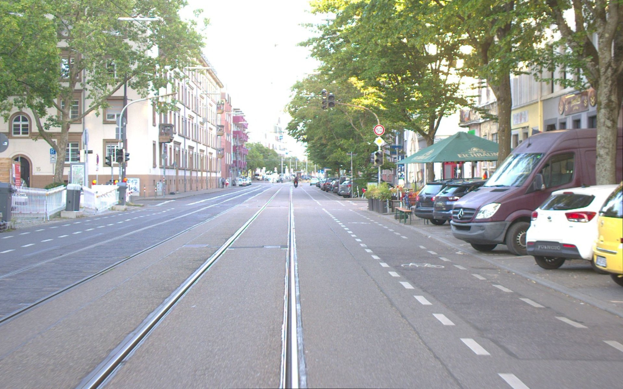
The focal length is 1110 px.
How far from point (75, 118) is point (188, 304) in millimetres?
67271

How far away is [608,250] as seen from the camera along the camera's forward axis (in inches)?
606

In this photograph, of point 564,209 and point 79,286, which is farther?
point 564,209

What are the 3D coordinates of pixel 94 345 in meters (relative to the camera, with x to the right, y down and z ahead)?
(-1.96, 1.40, 10.10)

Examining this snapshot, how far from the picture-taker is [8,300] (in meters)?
13.9

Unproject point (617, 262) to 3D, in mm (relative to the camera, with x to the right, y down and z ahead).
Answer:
(4158, 962, 14996)

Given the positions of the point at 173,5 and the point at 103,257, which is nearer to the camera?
the point at 103,257

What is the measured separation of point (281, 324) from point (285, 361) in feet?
7.62

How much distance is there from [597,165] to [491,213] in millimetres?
2441

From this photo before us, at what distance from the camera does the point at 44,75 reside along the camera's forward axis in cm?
4379

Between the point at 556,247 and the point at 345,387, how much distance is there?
11043 mm

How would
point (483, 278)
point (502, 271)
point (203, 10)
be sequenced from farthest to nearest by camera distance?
point (203, 10) → point (502, 271) → point (483, 278)

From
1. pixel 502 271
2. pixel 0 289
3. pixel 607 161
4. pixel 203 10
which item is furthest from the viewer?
pixel 203 10

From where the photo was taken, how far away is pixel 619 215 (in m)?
15.2

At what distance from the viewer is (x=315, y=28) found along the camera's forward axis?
48403 millimetres

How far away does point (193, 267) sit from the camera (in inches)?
745

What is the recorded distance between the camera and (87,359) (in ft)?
30.8

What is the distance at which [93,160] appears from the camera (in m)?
67.7

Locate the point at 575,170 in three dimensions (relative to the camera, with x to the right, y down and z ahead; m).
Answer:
(5.59, -0.43, 23.42)

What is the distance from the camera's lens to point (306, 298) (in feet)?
46.0

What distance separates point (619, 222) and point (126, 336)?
24.5 ft

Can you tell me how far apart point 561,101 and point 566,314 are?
33.1 metres

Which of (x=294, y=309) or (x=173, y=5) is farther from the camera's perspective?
(x=173, y=5)
